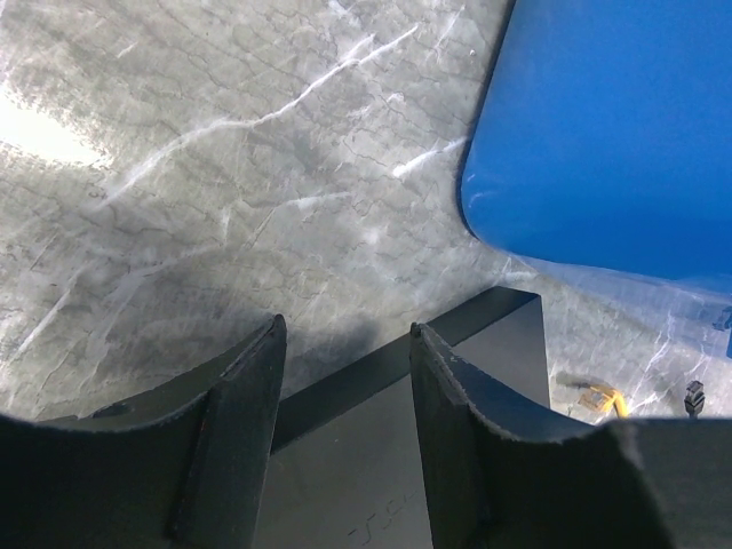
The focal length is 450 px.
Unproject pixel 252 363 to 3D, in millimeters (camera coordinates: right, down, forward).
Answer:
(-27, 21, 107)

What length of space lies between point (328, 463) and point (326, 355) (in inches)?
1.56

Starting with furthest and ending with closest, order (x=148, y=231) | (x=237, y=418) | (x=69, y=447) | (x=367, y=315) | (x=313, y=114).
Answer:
(x=367, y=315) > (x=313, y=114) > (x=148, y=231) > (x=237, y=418) > (x=69, y=447)

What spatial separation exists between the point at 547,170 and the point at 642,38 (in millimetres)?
46

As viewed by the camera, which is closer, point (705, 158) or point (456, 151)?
point (705, 158)

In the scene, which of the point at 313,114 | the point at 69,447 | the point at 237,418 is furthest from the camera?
the point at 313,114

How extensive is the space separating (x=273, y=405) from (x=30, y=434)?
0.094 metres

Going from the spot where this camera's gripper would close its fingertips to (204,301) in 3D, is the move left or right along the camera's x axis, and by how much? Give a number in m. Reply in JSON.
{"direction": "left", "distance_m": 0.044}

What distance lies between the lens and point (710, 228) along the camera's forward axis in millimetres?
109

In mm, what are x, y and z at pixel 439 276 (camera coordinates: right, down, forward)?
(33, -1, 198)

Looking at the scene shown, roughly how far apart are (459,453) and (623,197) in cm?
9.4

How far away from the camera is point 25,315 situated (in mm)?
114

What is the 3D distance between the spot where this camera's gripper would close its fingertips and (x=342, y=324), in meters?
0.022

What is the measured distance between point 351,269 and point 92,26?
0.348 ft

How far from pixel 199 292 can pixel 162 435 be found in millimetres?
83

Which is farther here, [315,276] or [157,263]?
[315,276]

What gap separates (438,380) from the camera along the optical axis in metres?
0.096

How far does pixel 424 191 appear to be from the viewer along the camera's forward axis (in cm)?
18.6

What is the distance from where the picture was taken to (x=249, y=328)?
150 millimetres

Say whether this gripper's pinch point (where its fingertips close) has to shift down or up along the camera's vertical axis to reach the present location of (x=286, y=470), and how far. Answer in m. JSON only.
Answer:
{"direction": "down", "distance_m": 0.041}

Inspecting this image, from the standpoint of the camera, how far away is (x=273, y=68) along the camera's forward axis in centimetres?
14.3

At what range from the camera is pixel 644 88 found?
0.424 feet

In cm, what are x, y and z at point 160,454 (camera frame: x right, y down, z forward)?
(-2.8, 2.4, 6.1)

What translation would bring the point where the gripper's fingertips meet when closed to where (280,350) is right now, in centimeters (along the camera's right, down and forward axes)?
(-2.1, 0.6, -0.6)

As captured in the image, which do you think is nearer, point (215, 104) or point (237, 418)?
point (237, 418)

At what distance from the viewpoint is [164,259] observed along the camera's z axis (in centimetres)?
13.2

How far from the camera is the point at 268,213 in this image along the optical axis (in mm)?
148
